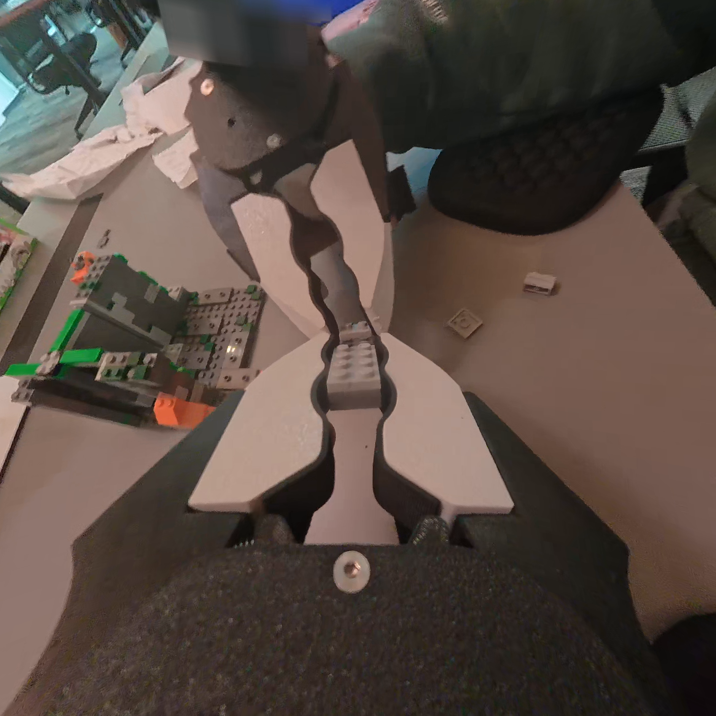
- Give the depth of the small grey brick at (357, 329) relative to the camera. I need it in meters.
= 0.149
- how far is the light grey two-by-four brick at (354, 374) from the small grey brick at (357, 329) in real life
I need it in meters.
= 0.056
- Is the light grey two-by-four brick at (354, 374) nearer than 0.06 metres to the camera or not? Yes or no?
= no
